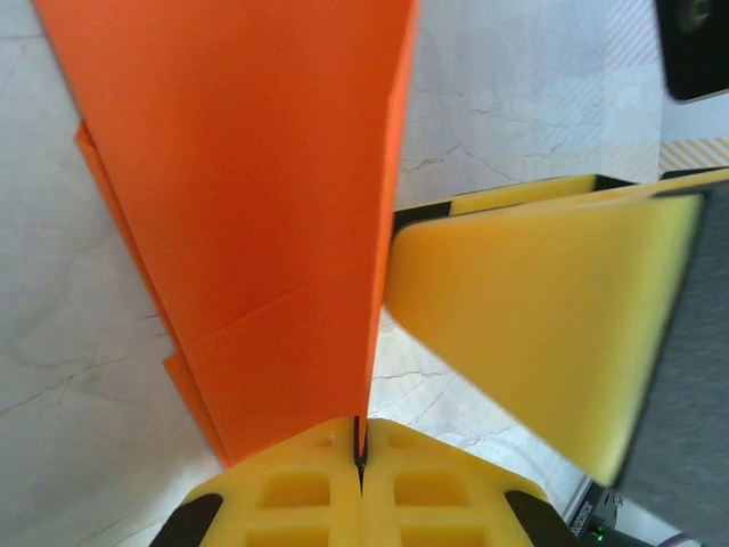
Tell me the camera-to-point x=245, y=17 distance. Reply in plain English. Looks like 9.0 cm.
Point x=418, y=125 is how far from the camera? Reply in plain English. I'd say 14.1 cm.
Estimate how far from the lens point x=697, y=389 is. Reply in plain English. Approximately 4.9 cm.
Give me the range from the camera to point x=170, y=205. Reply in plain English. Approximately 8.4 cm.
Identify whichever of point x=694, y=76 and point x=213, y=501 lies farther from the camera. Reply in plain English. The farther one is point x=694, y=76.
